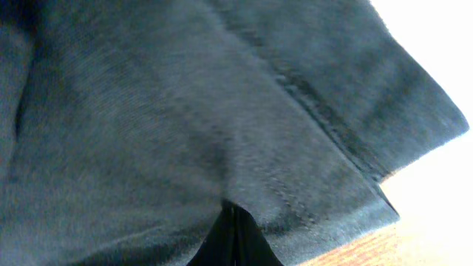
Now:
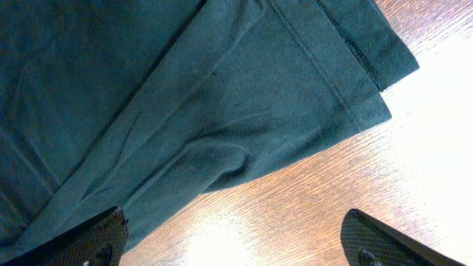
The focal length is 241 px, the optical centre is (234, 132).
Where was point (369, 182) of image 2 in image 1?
out of view
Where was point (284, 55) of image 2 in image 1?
[162, 128]
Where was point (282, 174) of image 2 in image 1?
out of view
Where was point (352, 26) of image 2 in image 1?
[301, 48]
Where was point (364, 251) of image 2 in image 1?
on the gripper
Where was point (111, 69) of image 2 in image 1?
out of view
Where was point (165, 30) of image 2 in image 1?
out of view
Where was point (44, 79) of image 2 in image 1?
out of view
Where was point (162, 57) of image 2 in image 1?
out of view
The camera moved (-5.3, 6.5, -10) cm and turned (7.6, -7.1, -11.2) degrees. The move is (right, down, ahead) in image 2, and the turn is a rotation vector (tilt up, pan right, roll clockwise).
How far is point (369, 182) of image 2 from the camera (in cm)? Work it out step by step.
Match in image 1: out of view, so can't triangulate
Estimated depth ≈ 19.9 cm
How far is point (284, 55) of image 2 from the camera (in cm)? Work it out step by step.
Match in image 1: (162, 128)
Lens distortion: small
With the camera's turn undone = (162, 128) rotated by (-7.6, 7.1, 11.2) degrees = (192, 149)
Shift in y = 149 − 55 = 94 px
Pixels from centre = 149 − 132 = 17 px
Depth = (focal length × move down − pixels from centre × move ahead) ÷ shift = (241 × 6.5 − 17 × (-10)) ÷ 94 = (1566.5 − (-170)) ÷ 94 = 1736.5 ÷ 94 = 18.5 cm
